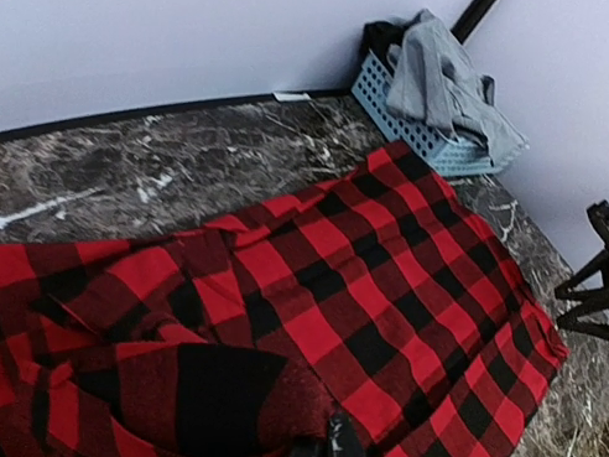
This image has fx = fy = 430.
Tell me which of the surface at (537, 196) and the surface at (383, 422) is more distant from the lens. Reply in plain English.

The more distant is the surface at (537, 196).

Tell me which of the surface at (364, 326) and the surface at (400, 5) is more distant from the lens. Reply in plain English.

The more distant is the surface at (400, 5).

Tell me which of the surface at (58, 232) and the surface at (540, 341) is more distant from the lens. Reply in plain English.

The more distant is the surface at (540, 341).

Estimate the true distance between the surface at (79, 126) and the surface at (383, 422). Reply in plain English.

Roughly 0.385 m.

